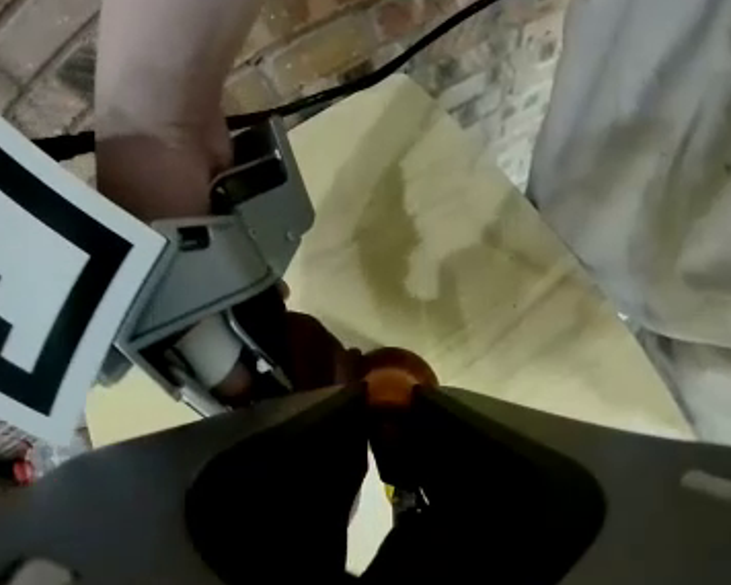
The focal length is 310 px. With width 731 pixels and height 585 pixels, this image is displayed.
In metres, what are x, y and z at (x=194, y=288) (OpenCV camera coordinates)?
(-0.051, 0.000, 0.086)

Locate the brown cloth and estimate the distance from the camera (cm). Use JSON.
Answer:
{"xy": [306, 345], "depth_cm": 15.3}

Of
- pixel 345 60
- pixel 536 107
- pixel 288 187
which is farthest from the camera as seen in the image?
pixel 536 107

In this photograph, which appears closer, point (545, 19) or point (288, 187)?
point (288, 187)

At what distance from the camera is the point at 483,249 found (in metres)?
0.271

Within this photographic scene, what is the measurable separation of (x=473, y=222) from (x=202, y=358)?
9.94 inches

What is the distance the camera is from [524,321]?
25.1cm

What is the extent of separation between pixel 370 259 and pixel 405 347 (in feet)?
0.292

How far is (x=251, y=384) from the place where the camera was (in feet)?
0.399

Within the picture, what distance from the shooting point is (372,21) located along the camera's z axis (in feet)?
0.853

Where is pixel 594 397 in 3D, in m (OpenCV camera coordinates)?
(0.191, 0.096, 0.223)

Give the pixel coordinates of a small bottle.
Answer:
[387,380]

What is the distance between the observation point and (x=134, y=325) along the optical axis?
0.240 feet

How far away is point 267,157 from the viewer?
13.6cm

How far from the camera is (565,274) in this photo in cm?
24.8

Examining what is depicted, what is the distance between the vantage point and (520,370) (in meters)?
0.244

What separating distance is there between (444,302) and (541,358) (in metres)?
0.096

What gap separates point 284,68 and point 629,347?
43.8 centimetres

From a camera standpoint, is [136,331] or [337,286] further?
[337,286]
